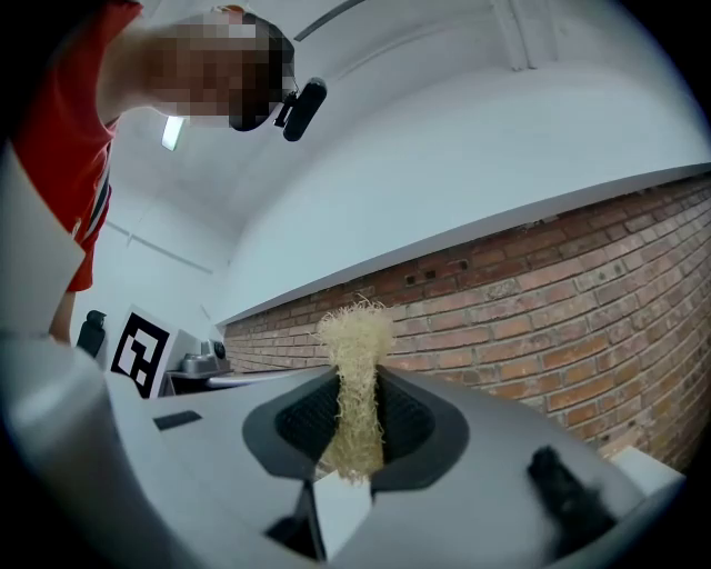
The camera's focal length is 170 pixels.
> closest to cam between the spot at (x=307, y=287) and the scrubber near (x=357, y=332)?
scrubber near (x=357, y=332)
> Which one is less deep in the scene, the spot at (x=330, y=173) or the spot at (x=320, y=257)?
spot at (x=320, y=257)
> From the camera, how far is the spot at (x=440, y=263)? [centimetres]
57.5
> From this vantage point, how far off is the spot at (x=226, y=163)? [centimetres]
159.0
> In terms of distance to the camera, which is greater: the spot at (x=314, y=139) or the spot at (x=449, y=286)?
spot at (x=314, y=139)
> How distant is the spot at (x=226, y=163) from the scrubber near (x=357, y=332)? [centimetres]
281.3
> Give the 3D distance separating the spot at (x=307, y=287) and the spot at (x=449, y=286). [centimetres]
61.7
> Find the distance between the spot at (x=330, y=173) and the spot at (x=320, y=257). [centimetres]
76.6
